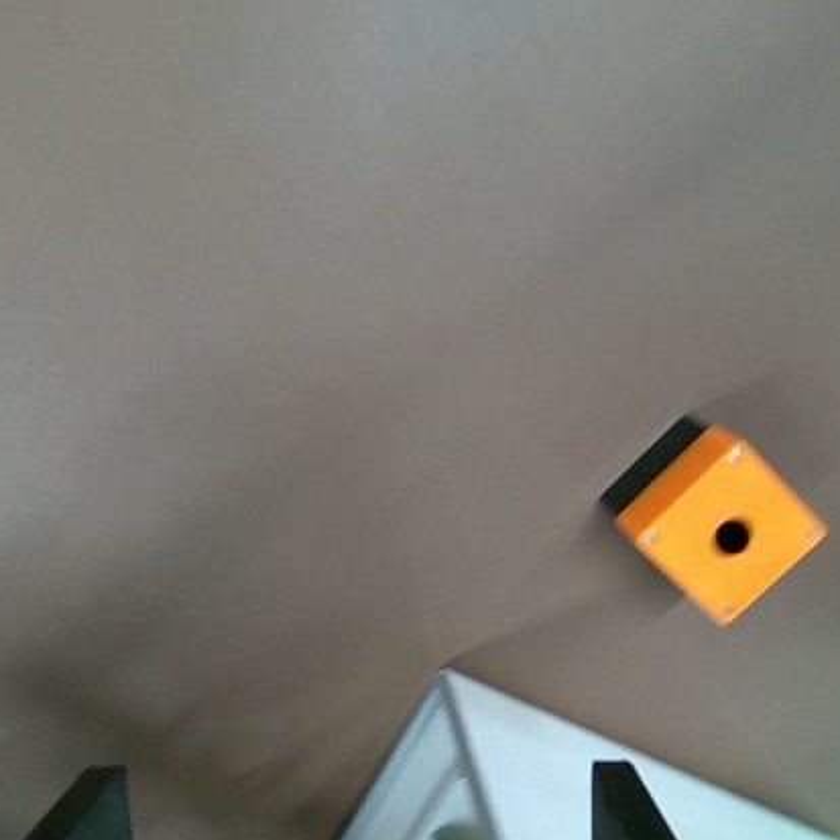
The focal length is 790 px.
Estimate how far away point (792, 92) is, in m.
0.397
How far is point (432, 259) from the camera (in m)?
0.408
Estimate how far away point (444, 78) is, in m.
0.380
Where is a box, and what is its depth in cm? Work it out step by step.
Pixel: (716, 521)
Edge pixels: (647, 451), (777, 580)
Span in pixels = √((777 - 647)² + (580 - 451)²) = 183 px
Physical span ≈ 9.9 cm
Distance from the camera = focal length · physical span / span in pixels = 790 · 9.9 / 183 = 42.7 cm
